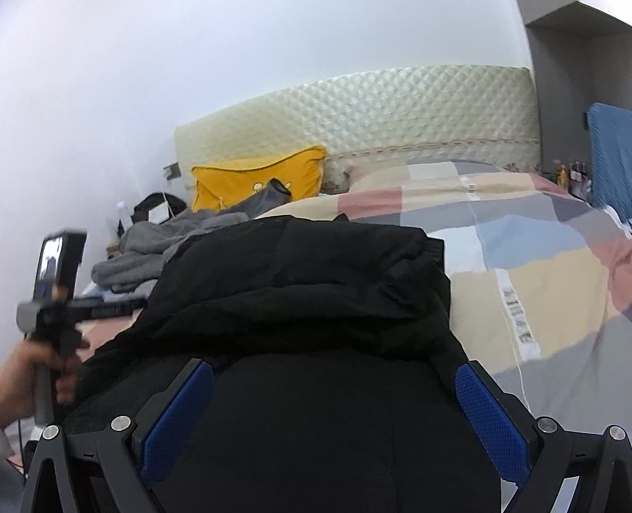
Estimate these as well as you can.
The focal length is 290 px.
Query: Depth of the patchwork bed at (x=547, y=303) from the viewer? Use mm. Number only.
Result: 340
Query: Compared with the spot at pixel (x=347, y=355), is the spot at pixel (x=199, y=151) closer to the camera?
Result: no
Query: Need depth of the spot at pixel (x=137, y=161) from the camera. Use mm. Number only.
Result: 1597
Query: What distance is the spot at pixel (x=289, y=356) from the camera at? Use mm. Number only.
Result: 306
